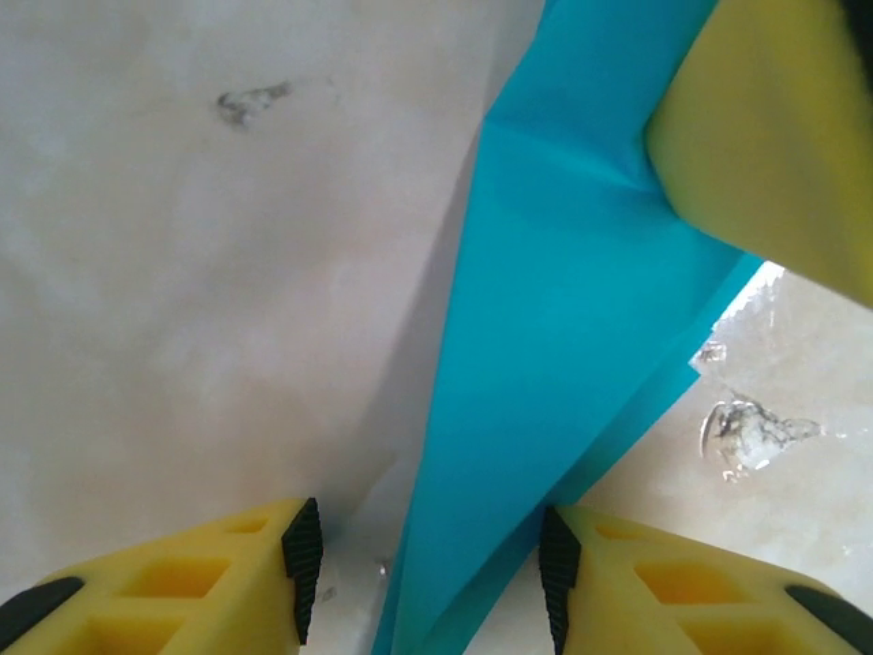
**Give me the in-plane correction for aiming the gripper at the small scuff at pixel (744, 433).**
Just 5.2 centimeters to the right and 1.8 centimeters up.

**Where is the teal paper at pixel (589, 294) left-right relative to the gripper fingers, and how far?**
2.4 centimeters to the right, approximately.

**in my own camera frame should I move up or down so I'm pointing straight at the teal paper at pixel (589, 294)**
Move up in the image.

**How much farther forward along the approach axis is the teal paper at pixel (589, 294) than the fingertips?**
Approx. 0.8 centimeters.

